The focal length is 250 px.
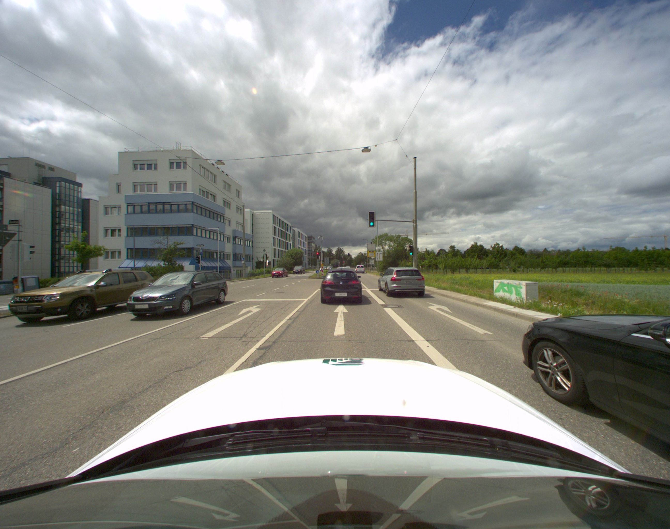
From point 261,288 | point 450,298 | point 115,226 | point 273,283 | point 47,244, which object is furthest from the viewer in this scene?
point 47,244

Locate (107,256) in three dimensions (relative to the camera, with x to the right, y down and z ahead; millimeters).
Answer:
(-38507, -992, 41594)

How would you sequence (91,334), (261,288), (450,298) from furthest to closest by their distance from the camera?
(261,288)
(450,298)
(91,334)

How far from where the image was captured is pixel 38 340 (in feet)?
18.9

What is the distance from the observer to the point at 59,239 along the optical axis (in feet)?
158

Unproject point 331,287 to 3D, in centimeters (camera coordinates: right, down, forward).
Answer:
(-33, 94, 984)

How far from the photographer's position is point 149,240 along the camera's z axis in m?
40.3

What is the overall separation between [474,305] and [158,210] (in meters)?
48.0

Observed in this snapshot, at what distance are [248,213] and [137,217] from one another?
36.5m

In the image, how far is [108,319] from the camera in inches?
311

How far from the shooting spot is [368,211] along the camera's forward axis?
69.8ft

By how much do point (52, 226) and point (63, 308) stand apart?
61.7 metres

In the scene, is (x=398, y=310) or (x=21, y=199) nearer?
(x=398, y=310)

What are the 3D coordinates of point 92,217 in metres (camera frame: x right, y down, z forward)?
(-53.39, -9.62, 54.09)

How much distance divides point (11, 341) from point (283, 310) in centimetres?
629

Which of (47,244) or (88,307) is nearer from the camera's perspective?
(88,307)

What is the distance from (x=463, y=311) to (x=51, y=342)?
34.4 feet

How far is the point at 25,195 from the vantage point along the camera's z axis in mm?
43155

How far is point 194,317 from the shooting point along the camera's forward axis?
7595 millimetres

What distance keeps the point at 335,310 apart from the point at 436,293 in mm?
6708

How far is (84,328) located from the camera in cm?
660

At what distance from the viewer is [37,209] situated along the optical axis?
44.6 m

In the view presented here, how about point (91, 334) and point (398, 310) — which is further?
point (398, 310)
